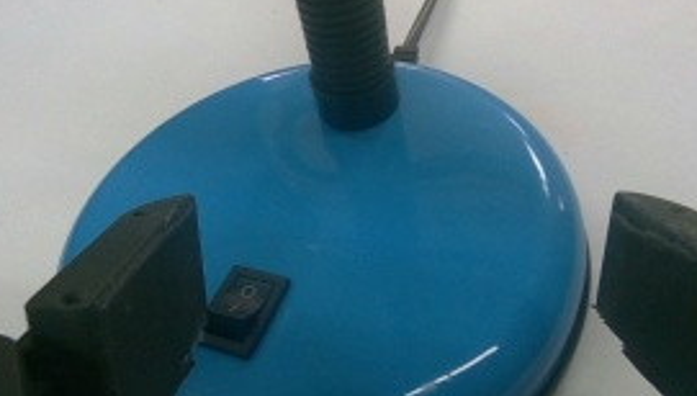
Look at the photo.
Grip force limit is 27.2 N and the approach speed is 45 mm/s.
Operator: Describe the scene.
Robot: A glossy blue round base, which looks like part of a desk lamp, sits on a pale surface. It has a black rocker switch and a ribbed black neck, with a cord behind it. Dark gripper fingers are visible at the left and right edges.
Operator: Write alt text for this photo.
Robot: Two dark gripper fingers over a glossy round base with a switch and a ribbed black neck.
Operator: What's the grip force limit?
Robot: 27.2 N
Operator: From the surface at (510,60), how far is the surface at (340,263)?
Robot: 0.127 m
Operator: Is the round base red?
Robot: No, the round base is blue.
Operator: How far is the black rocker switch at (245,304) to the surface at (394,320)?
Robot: 0.034 m
